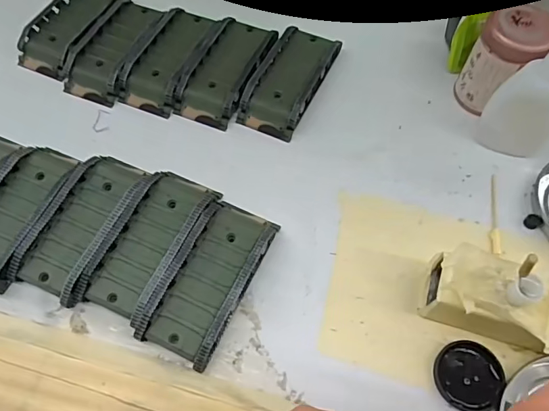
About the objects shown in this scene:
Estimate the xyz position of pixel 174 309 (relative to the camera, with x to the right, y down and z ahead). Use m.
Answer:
(-0.057, 0.059, 0.258)

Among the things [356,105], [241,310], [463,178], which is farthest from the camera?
[356,105]

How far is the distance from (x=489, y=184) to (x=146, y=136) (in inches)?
9.43

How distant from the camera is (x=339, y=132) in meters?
0.332

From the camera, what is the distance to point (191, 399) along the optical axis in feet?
0.796

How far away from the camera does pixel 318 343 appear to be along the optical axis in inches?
10.20

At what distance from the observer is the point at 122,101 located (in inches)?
13.41

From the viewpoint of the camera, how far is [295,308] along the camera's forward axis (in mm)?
269

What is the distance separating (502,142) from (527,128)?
0.057ft

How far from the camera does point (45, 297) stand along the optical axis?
0.273 m

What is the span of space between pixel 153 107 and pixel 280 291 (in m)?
0.166

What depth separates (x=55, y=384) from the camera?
9.52 inches

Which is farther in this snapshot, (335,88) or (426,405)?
(335,88)

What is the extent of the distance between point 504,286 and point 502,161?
11.1 centimetres

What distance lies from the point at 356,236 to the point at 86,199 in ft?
0.570

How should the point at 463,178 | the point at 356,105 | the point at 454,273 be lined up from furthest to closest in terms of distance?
the point at 356,105 → the point at 463,178 → the point at 454,273

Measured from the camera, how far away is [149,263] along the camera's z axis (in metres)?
0.274

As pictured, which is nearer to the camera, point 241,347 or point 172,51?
point 241,347

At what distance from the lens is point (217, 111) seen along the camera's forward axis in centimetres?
32.7

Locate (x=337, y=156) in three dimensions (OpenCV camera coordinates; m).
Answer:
(0.044, -0.035, 0.323)

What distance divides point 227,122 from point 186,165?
4.4 centimetres

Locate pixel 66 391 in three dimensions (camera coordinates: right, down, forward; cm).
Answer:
(-11.0, 9.8, 24.0)

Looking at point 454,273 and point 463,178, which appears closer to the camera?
point 454,273
